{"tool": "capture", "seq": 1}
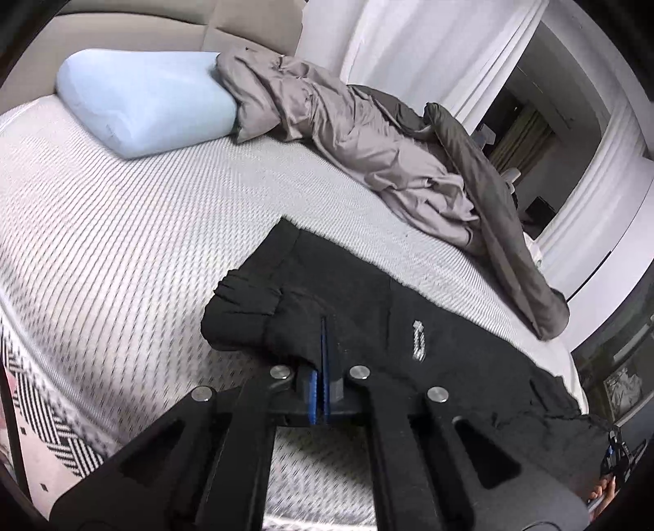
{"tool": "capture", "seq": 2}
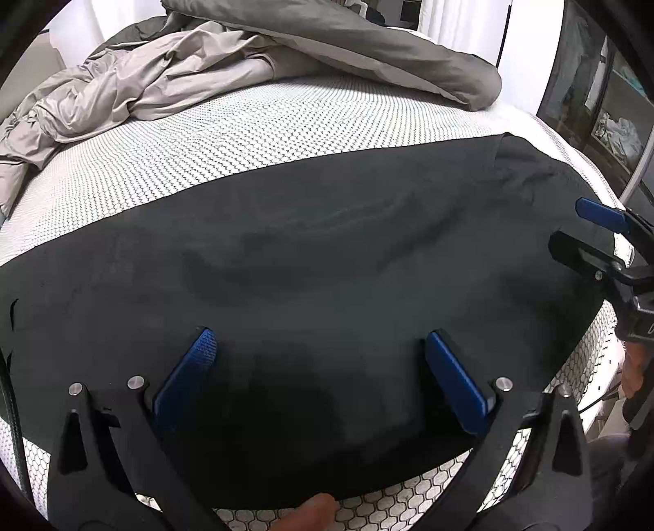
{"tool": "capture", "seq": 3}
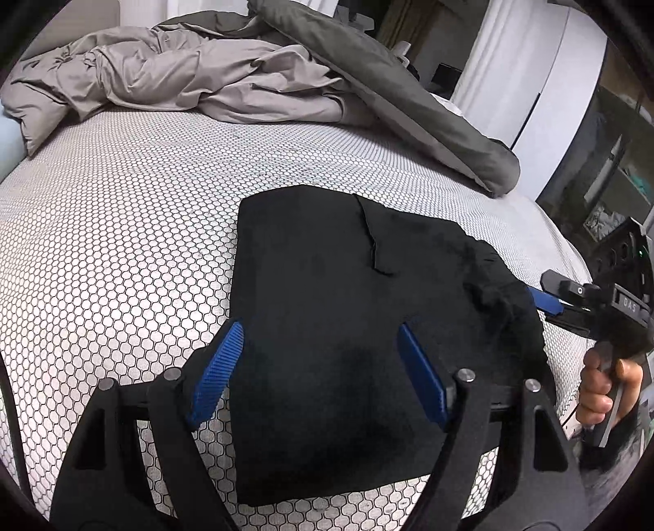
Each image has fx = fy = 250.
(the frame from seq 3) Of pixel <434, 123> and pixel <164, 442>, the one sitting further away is pixel <434, 123>.
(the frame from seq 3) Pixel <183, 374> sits 2.9 inches from the camera.
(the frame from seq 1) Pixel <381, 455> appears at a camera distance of 1.8 inches.
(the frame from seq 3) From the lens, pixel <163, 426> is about 1.9 inches away.
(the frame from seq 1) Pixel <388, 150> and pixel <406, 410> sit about 30.8 inches from each other.
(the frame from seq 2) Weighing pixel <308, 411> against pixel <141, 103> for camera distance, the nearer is pixel <308, 411>.
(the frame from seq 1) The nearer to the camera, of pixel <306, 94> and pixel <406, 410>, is pixel <406, 410>.
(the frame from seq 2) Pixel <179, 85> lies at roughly 15.8 inches from the camera.
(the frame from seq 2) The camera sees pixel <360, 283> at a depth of 7.9 inches.
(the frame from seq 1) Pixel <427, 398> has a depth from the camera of 2.6 inches.
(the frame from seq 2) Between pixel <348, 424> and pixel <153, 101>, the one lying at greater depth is pixel <153, 101>.
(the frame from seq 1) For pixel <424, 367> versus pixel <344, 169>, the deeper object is pixel <344, 169>.
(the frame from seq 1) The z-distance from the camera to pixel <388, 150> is 28.3 inches.
